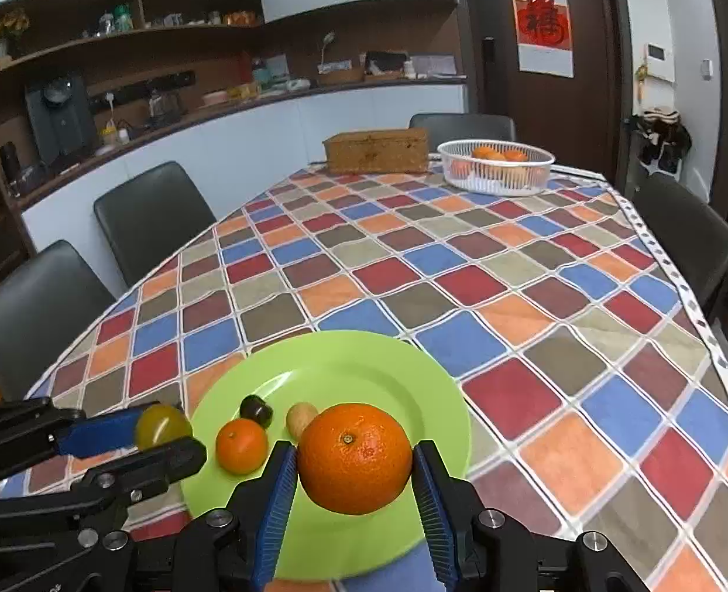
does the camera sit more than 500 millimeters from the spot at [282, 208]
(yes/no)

yes

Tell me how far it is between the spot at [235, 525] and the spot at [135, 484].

56 millimeters

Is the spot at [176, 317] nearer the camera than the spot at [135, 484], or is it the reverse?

the spot at [135, 484]

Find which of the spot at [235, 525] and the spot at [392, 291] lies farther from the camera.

the spot at [392, 291]

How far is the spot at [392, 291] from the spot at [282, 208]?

422 millimeters

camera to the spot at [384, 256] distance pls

496 millimeters

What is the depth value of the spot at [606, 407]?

248 millimeters

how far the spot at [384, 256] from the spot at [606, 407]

339 millimeters

